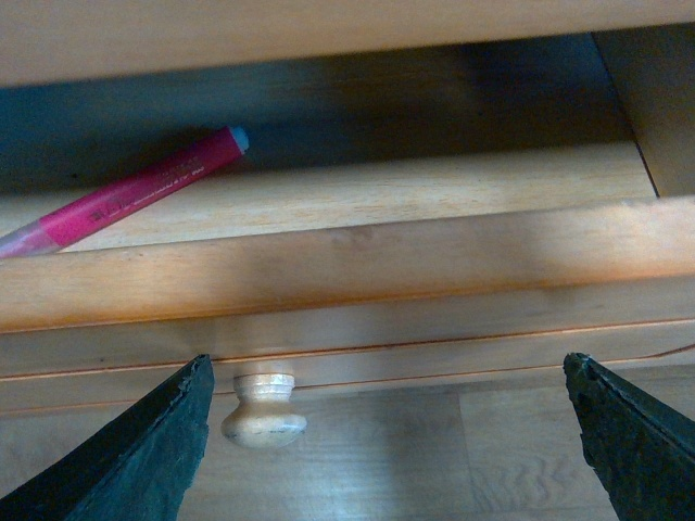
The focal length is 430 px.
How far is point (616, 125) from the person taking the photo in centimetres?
20.0

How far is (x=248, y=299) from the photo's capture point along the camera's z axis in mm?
75

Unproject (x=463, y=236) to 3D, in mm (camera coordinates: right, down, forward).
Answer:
(19, -5, 73)

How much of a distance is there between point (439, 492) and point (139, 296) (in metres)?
0.417

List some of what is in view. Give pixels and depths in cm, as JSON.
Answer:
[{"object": "round knob", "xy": [265, 410], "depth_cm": 11.1}, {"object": "pink marker", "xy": [130, 195], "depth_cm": 19.0}]

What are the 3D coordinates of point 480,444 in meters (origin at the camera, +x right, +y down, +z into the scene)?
(0.131, 0.177, 0.426)

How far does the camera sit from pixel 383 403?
44.6 centimetres

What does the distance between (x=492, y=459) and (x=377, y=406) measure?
0.122 meters

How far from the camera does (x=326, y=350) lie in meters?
0.104

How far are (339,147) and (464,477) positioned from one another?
35.6 cm

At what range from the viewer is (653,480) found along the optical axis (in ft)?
0.245

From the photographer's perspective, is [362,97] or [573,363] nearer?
[573,363]

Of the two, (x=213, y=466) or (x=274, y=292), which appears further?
(x=213, y=466)

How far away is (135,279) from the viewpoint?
0.248ft

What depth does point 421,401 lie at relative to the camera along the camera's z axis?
1.459ft

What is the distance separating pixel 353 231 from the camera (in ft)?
0.242

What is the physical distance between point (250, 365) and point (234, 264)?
44 millimetres

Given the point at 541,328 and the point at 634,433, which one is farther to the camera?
the point at 541,328
